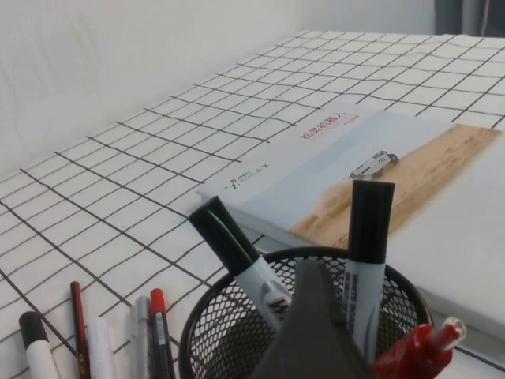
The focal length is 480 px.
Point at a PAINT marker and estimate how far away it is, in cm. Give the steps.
Pixel: (213, 221)
Opposite edges: (231, 274), (258, 253)
Apparent size = √((258 − 231)² + (274 − 253)²) = 34 px
Actual size ≈ 1.4 cm
Distance = focal length × actual size ÷ apparent size = 480 × 1.4 ÷ 34 = 19.8 cm
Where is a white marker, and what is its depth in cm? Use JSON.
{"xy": [41, 359], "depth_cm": 30.5}
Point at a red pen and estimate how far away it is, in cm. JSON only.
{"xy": [421, 354], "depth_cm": 12.0}
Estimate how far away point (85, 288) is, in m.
0.38
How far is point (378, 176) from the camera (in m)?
0.40
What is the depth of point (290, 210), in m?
0.38
